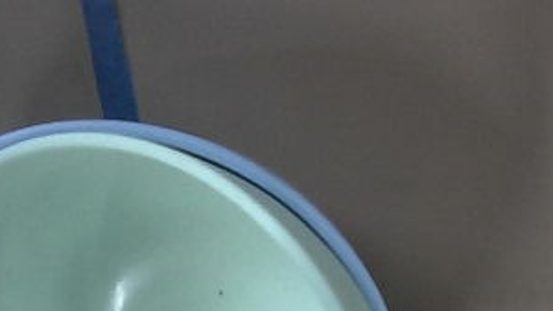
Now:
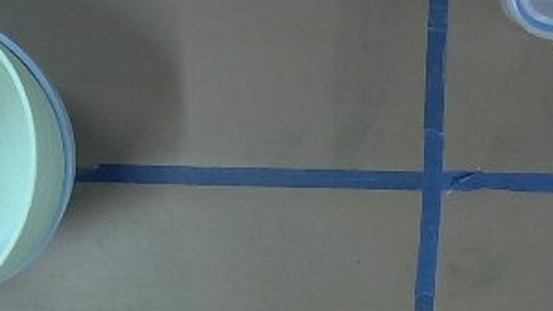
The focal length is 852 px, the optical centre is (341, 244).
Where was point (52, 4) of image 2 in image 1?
[288, 69]
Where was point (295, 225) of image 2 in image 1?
out of view
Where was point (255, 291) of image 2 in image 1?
out of view
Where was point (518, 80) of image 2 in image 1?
out of view
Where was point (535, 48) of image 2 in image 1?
out of view
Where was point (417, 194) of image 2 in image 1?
out of view
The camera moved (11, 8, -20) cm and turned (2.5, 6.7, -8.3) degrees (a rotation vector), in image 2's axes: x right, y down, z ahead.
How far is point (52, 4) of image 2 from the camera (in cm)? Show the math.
In image 1: (288, 69)
Lens distortion: small
Without the rotation = (288, 69) rotated by (-2.5, -6.7, 8.3) degrees = (211, 92)
Shift in x = 211 - 52 = 159 px
Pixels from centre = 211 - 341 = -130 px
Depth = (focal length * move right - pixels from centre * move ahead) / shift = (852 * 11 - (-130) * (-20)) / 159 = (9372 - 2600) / 159 = 6772 / 159 = 42.6 cm
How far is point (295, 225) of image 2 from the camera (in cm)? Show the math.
In image 1: out of view, so can't triangulate
Depth by eye ≈ 44.8 cm
